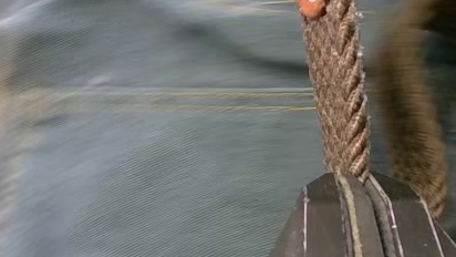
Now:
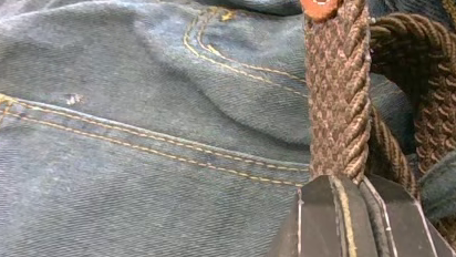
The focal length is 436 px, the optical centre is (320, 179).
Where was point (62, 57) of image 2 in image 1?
[79, 39]
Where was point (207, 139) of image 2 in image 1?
[239, 82]
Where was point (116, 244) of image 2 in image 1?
[177, 200]
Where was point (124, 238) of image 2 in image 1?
[183, 193]
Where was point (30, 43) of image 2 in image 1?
[45, 33]
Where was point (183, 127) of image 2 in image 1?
[212, 78]
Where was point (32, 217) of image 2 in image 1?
[92, 195]
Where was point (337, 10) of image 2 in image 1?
moved
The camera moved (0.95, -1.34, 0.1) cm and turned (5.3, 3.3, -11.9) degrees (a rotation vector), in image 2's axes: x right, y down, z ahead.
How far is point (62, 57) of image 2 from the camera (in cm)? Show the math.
Same point in image 1: (79, 39)
Lens distortion: small
Without the rotation = (79, 39) rotated by (-5.3, -3.3, 11.9) degrees = (84, 30)
Disparity in y = 30 - 57 = -27 px
Pixels from centre = 30 - 179 = -149 px
Depth = (focal length × move down - pixels from centre × move ahead) / disparity = (436 × (-1.34) - (-149) × 0.1) / (-27) = (-584.24 - (-14.9)) / (-27) = -569.34 / (-27) = 21.1 cm
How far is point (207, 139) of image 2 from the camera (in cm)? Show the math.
Same point in image 1: (239, 82)
Lens distortion: small
Without the rotation = (239, 82) rotated by (-5.3, -3.3, 11.9) degrees = (232, 105)
Disparity in y = 105 - 139 = -34 px
Pixels from centre = 105 - 179 = -74 px
Depth = (focal length × move down - pixels from centre × move ahead) / disparity = (436 × (-1.34) - (-74) × 0.1) / (-34) = (-584.24 - (-7.4)) / (-34) = -576.84 / (-34) = 17.0 cm
